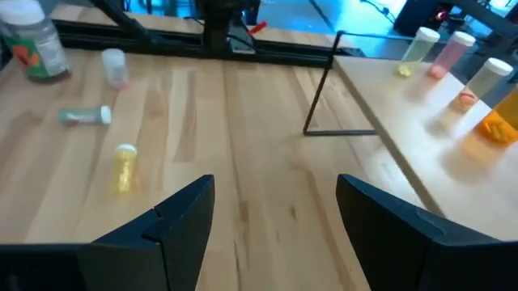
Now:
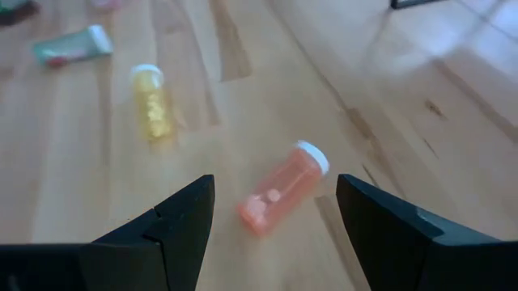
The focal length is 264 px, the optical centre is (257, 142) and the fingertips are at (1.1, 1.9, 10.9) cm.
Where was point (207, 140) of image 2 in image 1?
[149, 200]
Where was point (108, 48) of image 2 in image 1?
[108, 121]
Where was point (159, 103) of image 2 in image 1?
[128, 168]
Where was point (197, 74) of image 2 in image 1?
[159, 154]
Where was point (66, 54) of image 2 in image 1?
[80, 118]
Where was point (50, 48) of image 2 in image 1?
[71, 112]
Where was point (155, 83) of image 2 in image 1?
[130, 156]
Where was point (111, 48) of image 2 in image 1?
[111, 120]
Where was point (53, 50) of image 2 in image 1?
[72, 113]
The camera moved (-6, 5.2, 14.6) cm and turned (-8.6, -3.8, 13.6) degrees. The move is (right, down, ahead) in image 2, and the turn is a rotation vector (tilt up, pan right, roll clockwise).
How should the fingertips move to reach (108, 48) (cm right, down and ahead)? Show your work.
Same point in image 1: (108, 121)
Lens distortion: small
Corrected for the turn = (108, 121) rotated by (8.6, 3.8, -13.6) degrees = (123, 115)
Shift in y = 115 - 48 = 67 px
Pixels from centre = 115 - 142 = -27 px
Depth = (focal length · move down - pixels from centre · move ahead) / shift = (264 · 5.2 - (-27) · 14.6) / 67 = (1372.8 - (-394.2)) / 67 = 1767 / 67 = 26.4 cm
Right of the camera ≈ -15.2 cm
Down from the camera ≈ -9.5 cm
From the fingertips = (right, down, depth) - fingertips = (-15.2, -9.5, 26.4) - (1.1, 1.9, 10.9) = (-16.3, -11.4, 15.5) cm
Would closing now pinch that exact spot? no
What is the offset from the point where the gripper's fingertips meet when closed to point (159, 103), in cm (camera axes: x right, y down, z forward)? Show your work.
Same point in image 1: (128, 168)
Lens distortion: small
Corrected for the turn = (128, 168) rotated by (8.6, 3.8, -13.6) degrees = (155, 155)
Shift in y = 155 - 103 = 52 px
Pixels from centre = 155 - 142 = 13 px
Depth = (focal length · move down - pixels from centre · move ahead) / shift = (264 · 5.2 - 13 · 14.6) / 52 = (1372.8 - 189.8) / 52 = 1183 / 52 = 22.8 cm
Right of the camera = (x - centre x) · depth / focal length = (159 - 257) · 22.8 / 264 = -8.5 cm
Down from the camera = (y - centre y) · depth / focal length = (103 - 142) · 22.8 / 264 = -3.4 cm
From the fingertips = (right, down, depth) - fingertips = (-8.5, -3.4, 22.8) - (1.1, 1.9, 10.9) = (-9.6, -5.3, 11.9) cm
Would closing now pinch that exact spot? no
